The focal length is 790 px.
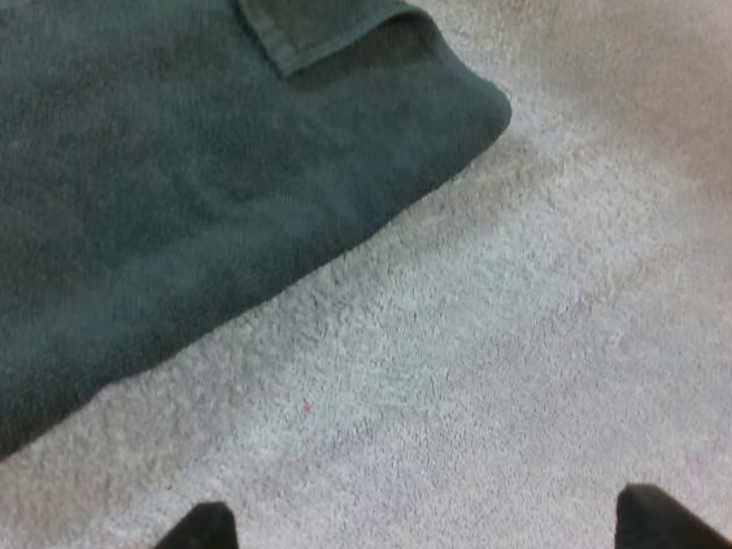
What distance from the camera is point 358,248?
343mm

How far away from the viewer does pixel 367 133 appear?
362mm

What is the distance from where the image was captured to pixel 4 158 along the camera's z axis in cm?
29.7

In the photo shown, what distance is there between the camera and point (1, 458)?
267 millimetres

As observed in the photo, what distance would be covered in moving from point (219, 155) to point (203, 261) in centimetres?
4.8

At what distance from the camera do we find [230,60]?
347 mm

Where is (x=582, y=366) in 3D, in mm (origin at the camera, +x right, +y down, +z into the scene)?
(102, 43, 369)

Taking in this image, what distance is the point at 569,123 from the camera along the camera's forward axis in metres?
0.416

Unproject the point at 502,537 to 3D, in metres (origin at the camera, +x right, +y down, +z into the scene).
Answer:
(0.057, 0.110, 0.327)

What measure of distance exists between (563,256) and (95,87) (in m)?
0.224

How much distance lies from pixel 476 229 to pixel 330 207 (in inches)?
2.92

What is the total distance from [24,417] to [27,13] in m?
0.158

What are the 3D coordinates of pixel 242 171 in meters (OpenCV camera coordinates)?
(-0.051, -0.043, 0.332)

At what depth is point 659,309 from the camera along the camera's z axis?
40.1cm

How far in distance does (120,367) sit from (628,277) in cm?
25.0

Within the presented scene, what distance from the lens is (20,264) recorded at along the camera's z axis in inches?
11.29

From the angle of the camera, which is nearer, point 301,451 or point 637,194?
point 301,451

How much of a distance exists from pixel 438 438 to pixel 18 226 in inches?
7.11

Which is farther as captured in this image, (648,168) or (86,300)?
(648,168)

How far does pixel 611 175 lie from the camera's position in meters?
0.417
